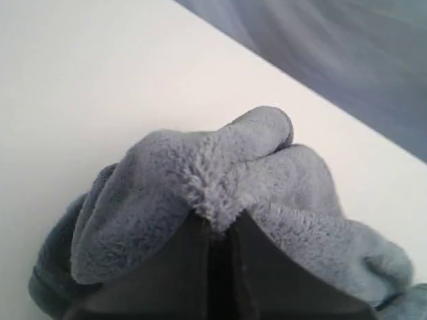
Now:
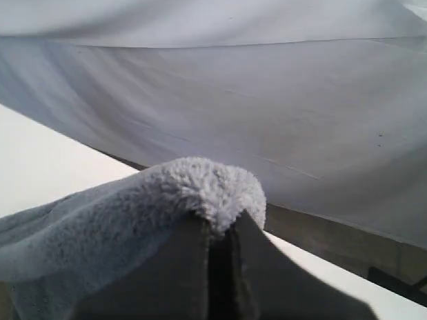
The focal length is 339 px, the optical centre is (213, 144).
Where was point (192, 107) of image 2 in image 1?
[393, 62]
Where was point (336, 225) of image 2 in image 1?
out of view
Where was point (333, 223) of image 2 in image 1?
out of view
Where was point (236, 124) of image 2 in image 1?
out of view
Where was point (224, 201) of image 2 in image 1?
moved
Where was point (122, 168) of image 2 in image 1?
[349, 121]
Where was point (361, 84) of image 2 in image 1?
out of view
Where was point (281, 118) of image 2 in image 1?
out of view
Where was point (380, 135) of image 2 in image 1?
out of view
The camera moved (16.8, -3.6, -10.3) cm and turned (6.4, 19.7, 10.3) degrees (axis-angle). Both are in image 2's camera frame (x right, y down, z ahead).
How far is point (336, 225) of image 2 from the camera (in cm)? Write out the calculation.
Same point in image 1: out of view, so can't triangulate
Depth ≈ 140.4 cm
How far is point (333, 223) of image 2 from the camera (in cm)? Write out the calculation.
Same point in image 1: out of view, so can't triangulate
Depth ≈ 140.9 cm
